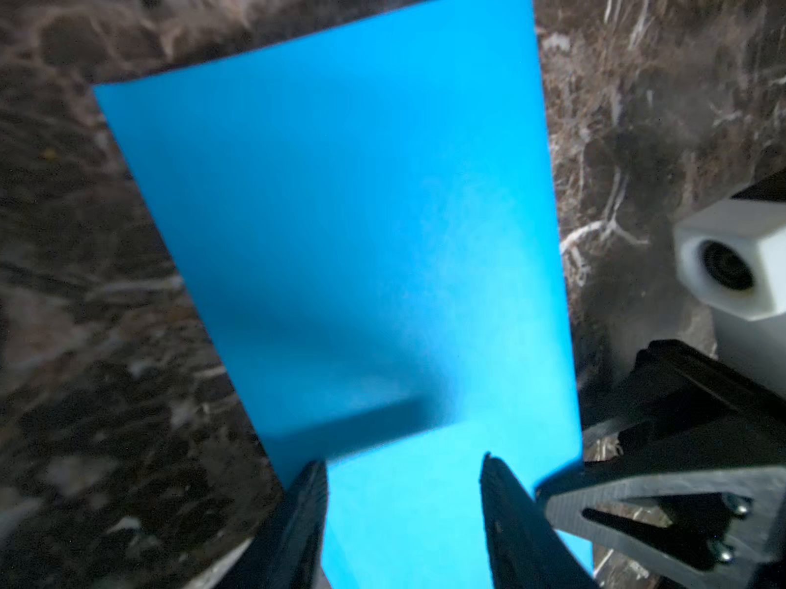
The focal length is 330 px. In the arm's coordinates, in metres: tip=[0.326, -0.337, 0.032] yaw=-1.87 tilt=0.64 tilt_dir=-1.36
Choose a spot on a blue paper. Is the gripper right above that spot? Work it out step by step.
Blue paper: at (344, 229)
Going straight down, the gripper lands at: (397, 470)
Offset right in the picture ≈ -0.014 m
Offset up in the picture ≈ 0.065 m
Picture right, in the arm's axes = (cos(yaw), sin(yaw)) = (cos(-1.87), sin(-1.87)) = (-0.295, -0.956)
Picture up, in the arm's axes = (-sin(yaw), cos(yaw)) = (0.956, -0.295)
Move = offset right × picture right + offset up × picture up = -0.014 × (-0.295, -0.956) + 0.065 × (0.956, -0.295) = (0.066, -0.006) m
Goal = tip + move = (0.326, -0.337) + (0.066, -0.006) = (0.392, -0.343) m
Distance to move = √(0.066² + (-0.006)²) = 0.066 m
Lined up (within 0.02 m)? 0.066 ≥ 0.02, so no
